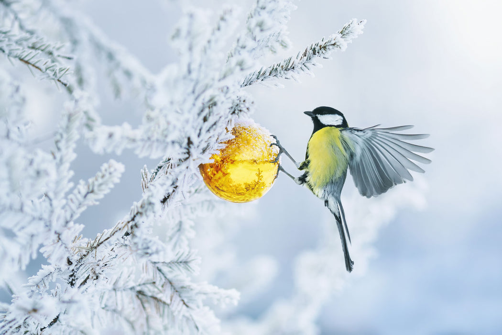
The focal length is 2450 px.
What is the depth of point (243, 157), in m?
1.75
